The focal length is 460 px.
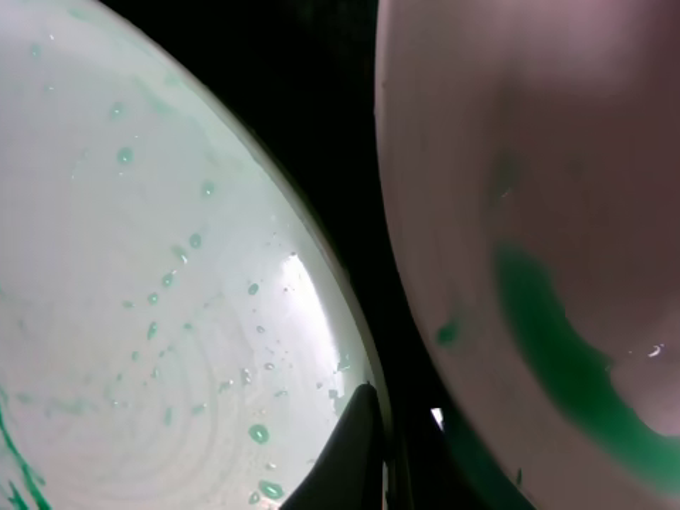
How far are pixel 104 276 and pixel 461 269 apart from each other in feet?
0.264

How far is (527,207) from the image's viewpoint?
7.9cm

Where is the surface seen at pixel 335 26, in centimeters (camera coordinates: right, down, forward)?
(-0.1, -4.1, 8.1)

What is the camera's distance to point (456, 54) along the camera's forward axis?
75mm

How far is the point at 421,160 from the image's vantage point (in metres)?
0.081

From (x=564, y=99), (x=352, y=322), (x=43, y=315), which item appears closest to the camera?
(x=564, y=99)

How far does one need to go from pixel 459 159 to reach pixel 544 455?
0.064 meters

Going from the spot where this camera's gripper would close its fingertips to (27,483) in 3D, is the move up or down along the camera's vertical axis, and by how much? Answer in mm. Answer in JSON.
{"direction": "down", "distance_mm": 33}

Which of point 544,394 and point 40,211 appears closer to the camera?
point 544,394

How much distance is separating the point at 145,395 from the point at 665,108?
125 millimetres

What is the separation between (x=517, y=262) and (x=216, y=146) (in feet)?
0.203

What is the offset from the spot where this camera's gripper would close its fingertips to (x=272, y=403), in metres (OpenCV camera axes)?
(-0.023, -0.001, 0.012)

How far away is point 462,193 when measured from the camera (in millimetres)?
81

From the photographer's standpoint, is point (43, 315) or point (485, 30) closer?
point (485, 30)

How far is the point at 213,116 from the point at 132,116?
18mm

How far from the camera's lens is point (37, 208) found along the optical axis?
0.358 ft

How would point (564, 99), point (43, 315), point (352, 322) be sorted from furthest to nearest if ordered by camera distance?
1. point (43, 315)
2. point (352, 322)
3. point (564, 99)

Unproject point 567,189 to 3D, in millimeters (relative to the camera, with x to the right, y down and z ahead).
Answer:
(40, -11, 76)

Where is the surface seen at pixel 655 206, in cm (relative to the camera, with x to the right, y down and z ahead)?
(5.3, -0.8, 7.3)

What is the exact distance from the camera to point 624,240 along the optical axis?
76 millimetres

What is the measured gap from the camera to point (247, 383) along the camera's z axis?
0.106m

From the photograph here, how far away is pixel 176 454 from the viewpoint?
0.391ft

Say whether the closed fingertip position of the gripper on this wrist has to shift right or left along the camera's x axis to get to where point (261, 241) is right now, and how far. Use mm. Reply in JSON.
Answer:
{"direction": "left", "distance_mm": 24}

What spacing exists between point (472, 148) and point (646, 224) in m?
0.033

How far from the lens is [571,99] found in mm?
72

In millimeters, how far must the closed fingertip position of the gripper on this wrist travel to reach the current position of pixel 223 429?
40
